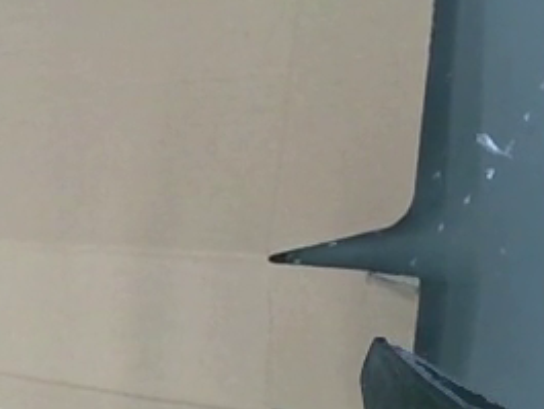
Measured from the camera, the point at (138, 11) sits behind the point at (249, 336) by 0.06m.
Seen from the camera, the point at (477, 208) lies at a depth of 0.30m.
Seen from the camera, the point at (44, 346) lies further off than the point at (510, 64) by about 0.05m.
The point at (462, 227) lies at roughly 0.30m from the camera.
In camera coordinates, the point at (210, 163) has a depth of 0.34m.
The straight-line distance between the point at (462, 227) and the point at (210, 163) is 0.11m.
